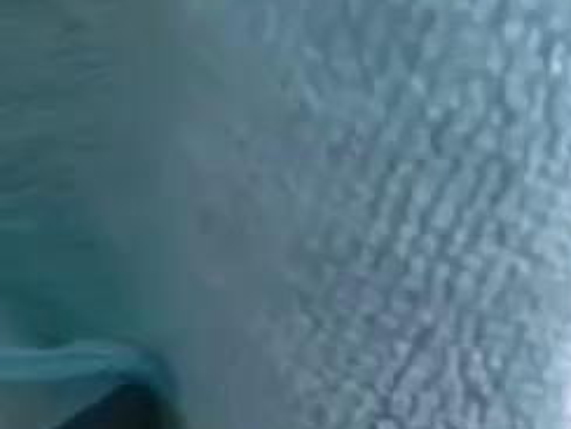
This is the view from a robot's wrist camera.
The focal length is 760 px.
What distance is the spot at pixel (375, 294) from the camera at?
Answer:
Approximately 7.8 cm.
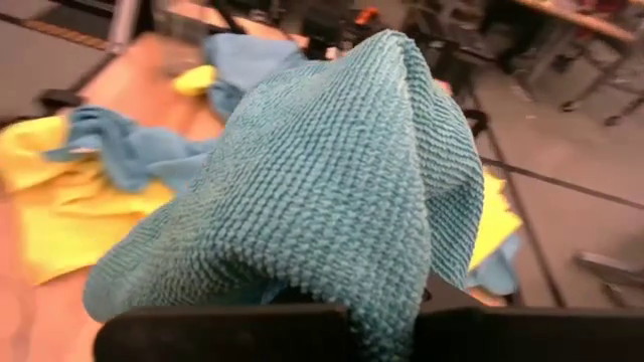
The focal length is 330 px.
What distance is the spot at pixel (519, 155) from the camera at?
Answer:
Approximately 244.1 cm.
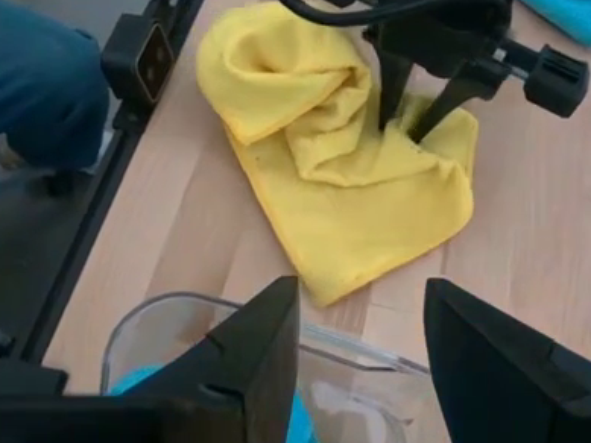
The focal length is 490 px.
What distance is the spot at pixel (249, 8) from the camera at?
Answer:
Approximately 32.6 cm.
